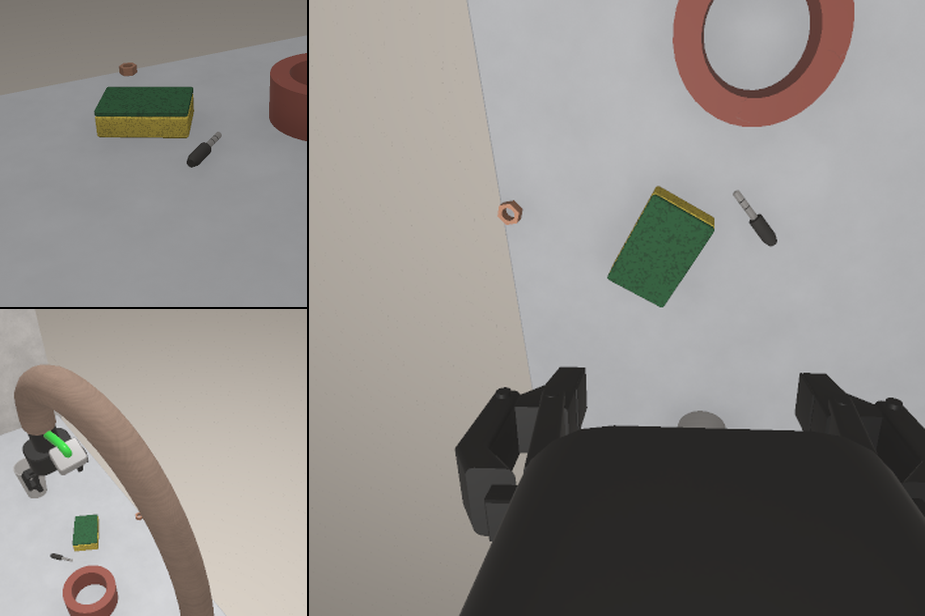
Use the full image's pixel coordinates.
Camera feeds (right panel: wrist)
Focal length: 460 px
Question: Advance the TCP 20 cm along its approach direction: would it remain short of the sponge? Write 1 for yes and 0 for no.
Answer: 1

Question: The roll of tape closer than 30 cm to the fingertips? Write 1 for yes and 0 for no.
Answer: 1

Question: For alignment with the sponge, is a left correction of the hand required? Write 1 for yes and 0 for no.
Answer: 1

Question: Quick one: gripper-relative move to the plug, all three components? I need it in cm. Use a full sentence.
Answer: The gripper-frame move from the fingertips to the plug is 6.8 cm right, 2.3 cm up and 25.5 cm forward.

